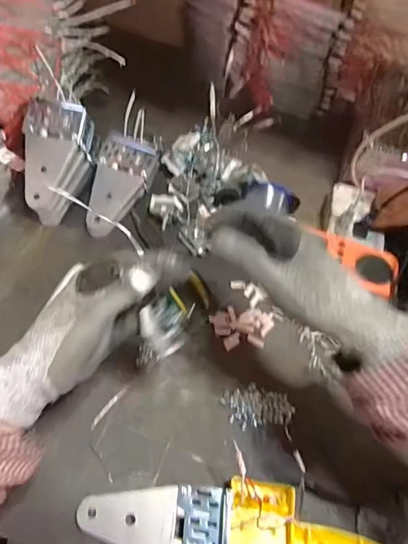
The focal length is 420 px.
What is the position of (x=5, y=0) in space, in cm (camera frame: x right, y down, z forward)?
(-21.0, -28.7, 42.7)

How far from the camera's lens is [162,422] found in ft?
1.455

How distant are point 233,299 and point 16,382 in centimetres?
29.8

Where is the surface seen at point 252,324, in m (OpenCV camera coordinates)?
(0.057, 0.064, 0.515)

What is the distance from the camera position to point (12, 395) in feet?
0.942

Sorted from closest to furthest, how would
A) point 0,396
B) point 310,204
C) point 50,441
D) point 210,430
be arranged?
point 0,396 → point 50,441 → point 210,430 → point 310,204

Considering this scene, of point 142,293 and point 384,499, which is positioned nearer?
point 142,293

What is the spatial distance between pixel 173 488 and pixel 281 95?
59.9 centimetres

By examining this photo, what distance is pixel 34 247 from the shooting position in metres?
0.530

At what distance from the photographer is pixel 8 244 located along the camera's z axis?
52.9 centimetres

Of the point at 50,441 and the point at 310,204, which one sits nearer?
the point at 50,441

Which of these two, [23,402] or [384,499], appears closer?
[23,402]

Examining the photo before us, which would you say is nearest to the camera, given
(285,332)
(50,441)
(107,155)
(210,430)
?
(50,441)

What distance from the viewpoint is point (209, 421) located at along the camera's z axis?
44.9 cm

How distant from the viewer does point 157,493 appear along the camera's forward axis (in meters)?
0.390

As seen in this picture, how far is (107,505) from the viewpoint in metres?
0.383

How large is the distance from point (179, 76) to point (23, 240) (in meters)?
0.432

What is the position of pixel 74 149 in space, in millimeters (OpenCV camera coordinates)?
(-165, -155, 518)

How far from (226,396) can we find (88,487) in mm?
171

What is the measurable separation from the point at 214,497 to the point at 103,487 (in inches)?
4.23

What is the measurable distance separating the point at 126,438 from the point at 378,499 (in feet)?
0.845

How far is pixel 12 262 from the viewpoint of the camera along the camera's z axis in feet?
1.690

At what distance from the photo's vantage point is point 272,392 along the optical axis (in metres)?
0.473
